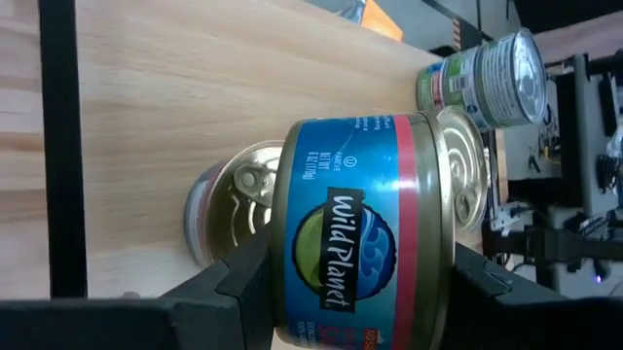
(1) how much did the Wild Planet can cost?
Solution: can't tell from the photo
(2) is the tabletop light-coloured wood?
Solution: yes, pale wood grain
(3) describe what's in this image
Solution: A gripper holds a blue-labelled Wild Planet can above a light wooden surface, with other cans around it and some equipment off to the right.
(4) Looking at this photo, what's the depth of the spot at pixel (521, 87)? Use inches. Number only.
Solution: 10.7
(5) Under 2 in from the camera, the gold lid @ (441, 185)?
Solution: No.
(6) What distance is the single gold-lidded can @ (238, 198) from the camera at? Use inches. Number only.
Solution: 6.3
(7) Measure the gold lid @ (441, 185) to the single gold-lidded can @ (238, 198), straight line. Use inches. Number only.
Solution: 4.3
